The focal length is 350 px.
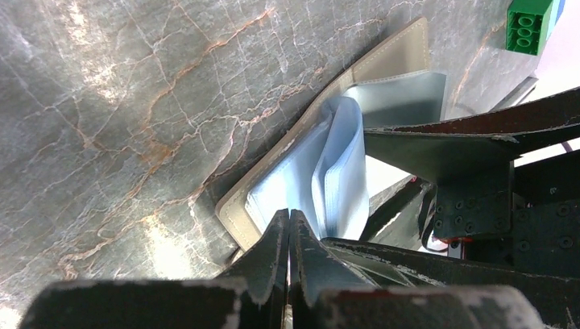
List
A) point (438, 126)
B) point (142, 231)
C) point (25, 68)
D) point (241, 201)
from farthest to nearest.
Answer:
point (438, 126)
point (241, 201)
point (142, 231)
point (25, 68)

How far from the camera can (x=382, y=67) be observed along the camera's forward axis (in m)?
0.203

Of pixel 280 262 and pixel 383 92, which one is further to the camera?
pixel 383 92

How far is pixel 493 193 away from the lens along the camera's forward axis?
18.9 cm

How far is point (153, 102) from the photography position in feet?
0.380

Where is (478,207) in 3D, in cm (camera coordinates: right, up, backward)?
(10.6, -2.4, -19.4)

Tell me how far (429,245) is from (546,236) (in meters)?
0.261

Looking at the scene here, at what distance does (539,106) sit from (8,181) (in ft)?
0.701

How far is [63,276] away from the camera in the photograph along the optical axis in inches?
4.59

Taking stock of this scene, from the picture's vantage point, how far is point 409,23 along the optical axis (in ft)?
0.688

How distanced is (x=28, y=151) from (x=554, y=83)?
736 millimetres

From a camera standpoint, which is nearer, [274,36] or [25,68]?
[25,68]

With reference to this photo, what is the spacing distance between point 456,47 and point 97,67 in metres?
0.270

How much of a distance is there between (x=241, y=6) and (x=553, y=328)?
0.161 metres

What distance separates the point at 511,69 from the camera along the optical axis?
43.9 centimetres

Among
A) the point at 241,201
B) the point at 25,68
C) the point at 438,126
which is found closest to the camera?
the point at 25,68

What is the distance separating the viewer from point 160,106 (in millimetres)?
118

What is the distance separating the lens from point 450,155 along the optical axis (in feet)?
0.629

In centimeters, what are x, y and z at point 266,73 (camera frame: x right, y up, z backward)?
(-1.0, 3.8, -14.7)

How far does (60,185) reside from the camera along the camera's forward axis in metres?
0.105

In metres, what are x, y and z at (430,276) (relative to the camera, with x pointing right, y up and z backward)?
(0.061, -0.049, -0.148)

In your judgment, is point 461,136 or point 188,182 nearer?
point 188,182

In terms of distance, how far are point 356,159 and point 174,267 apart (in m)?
0.099
